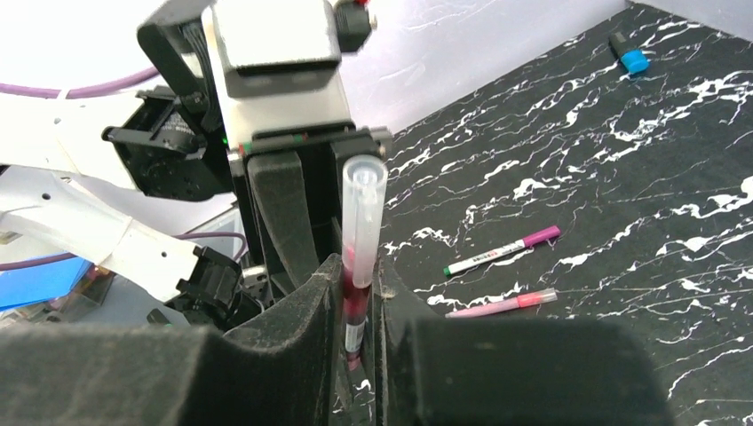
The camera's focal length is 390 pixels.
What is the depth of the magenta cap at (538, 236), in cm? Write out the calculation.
Physical span ≈ 4.1 cm
Opposite edges: (524, 242), (558, 229)
Span in pixels = √((558 − 524)² + (242 − 229)²) = 36 px
Distance from the camera = focal length × physical span ÷ span in pixels = 390 × 4.1 ÷ 36 = 44.4 cm
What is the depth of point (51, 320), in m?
0.785
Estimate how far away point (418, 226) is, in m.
0.547
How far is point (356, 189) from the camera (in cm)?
9.6
